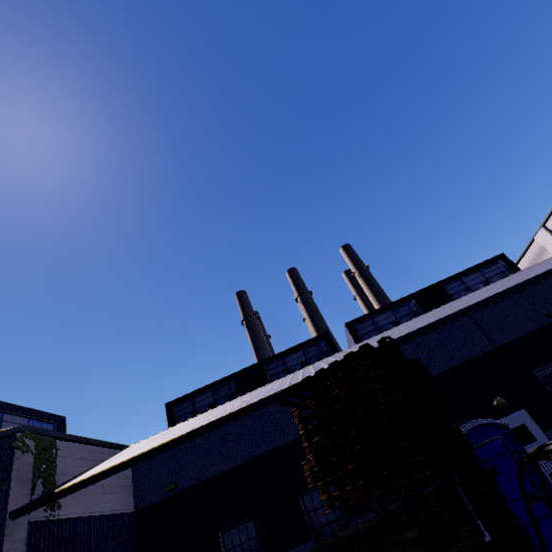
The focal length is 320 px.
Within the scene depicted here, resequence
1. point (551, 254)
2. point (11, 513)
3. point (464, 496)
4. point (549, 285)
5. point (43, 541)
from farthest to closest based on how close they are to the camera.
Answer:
1. point (551, 254)
2. point (549, 285)
3. point (464, 496)
4. point (43, 541)
5. point (11, 513)

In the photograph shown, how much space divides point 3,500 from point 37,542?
1699 millimetres

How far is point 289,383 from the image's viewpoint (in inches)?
396

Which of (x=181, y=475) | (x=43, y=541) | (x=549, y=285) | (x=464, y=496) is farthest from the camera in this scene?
(x=549, y=285)

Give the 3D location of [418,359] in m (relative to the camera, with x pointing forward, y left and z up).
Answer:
(6.13, -2.81, -1.68)

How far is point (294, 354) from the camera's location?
1920 cm

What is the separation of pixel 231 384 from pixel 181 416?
346 centimetres

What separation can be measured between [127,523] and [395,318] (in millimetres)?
16644

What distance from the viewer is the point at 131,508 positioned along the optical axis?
13.5 meters

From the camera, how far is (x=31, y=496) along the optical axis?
31.6 feet

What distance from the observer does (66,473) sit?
37.0ft

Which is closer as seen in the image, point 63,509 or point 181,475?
point 63,509

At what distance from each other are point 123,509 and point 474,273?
22.1 metres

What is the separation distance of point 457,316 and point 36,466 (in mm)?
14022

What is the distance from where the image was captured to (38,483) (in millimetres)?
10127

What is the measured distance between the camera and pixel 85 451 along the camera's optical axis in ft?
41.2

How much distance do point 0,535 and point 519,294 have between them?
69.3 feet

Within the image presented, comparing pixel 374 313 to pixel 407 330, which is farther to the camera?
pixel 374 313

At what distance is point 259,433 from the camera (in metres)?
14.2

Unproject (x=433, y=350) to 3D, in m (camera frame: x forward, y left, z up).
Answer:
(14.42, -7.31, -3.53)

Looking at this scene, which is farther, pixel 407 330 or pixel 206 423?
pixel 407 330

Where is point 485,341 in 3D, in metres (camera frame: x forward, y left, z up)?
(14.13, -9.57, -3.02)

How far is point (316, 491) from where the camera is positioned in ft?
41.1
